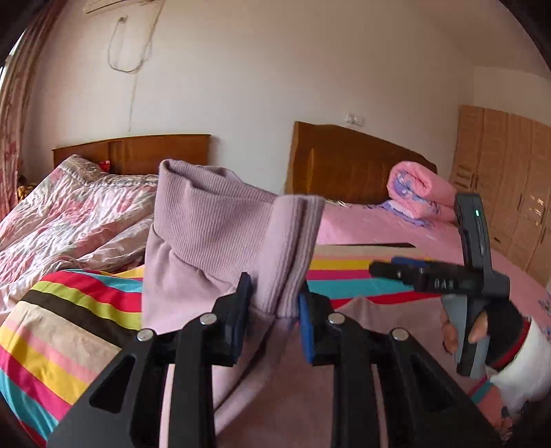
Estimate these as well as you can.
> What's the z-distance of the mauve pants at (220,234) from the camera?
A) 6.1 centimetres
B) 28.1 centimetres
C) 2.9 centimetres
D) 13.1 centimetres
D
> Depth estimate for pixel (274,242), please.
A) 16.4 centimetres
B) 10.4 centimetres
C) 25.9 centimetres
B
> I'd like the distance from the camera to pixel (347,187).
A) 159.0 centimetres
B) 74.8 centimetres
A
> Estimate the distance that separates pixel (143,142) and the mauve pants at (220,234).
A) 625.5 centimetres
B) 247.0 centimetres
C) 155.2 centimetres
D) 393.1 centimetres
C
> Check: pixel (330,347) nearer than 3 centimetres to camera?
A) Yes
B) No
B
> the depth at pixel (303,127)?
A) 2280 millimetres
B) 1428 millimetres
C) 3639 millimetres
B
